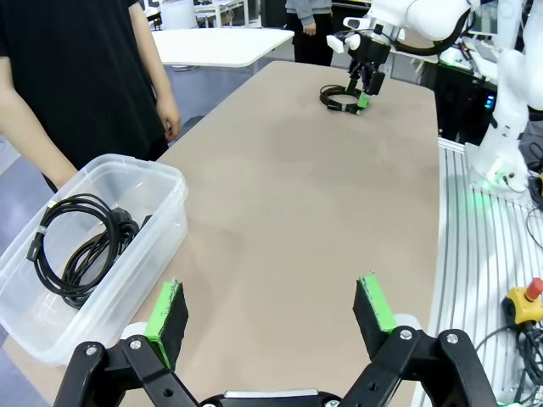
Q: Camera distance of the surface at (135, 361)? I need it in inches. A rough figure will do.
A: 3 in.
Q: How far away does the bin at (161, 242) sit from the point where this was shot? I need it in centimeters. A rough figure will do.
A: 41 cm.
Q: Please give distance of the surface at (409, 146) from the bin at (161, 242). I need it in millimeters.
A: 577 mm.
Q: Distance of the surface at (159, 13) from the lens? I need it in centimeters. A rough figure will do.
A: 327 cm.
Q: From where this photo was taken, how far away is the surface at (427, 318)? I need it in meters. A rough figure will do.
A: 0.38 m.
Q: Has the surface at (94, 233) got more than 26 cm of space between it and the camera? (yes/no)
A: Yes.
